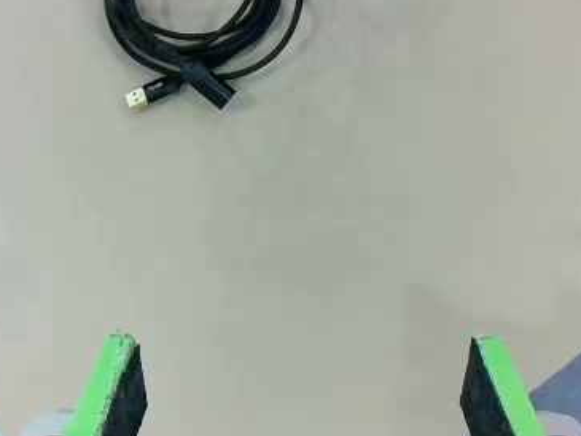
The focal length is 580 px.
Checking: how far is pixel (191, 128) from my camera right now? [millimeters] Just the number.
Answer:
363
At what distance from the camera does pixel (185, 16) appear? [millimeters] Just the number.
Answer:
365
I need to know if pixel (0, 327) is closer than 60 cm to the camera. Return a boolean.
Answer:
true
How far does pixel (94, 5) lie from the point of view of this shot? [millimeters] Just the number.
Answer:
365
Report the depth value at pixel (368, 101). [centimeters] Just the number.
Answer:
36.5
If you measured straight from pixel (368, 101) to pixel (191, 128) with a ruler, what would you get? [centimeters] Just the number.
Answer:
11.4
